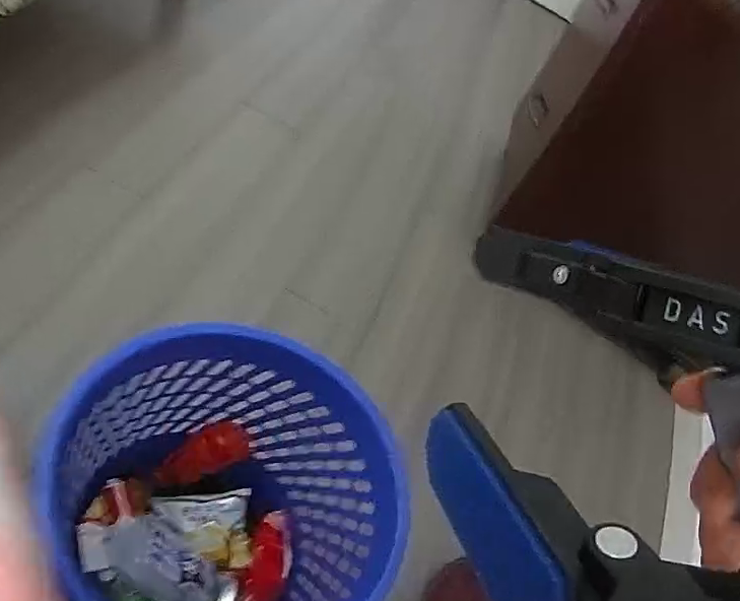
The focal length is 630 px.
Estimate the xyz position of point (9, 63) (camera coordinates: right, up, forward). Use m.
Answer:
(-0.579, 0.396, 0.848)

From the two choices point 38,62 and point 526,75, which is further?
point 526,75

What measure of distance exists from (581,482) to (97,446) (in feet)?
2.143

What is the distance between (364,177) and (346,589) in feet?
2.309

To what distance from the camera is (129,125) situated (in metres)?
0.870

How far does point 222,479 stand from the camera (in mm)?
602

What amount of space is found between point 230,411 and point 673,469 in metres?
0.769

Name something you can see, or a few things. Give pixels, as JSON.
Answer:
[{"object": "blue mesh basket", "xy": [329, 538]}]

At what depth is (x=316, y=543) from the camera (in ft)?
1.749

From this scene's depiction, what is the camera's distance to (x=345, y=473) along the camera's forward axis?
504 millimetres

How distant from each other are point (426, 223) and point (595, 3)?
0.463m

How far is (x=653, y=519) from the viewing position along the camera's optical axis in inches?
33.37

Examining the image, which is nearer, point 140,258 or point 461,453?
point 461,453

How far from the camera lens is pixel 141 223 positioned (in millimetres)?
776

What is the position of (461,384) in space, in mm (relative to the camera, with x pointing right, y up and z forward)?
(127, -112, 837)

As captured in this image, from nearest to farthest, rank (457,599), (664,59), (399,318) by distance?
(457,599) → (664,59) → (399,318)

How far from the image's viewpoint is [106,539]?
49.0 cm

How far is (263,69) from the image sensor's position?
1076mm
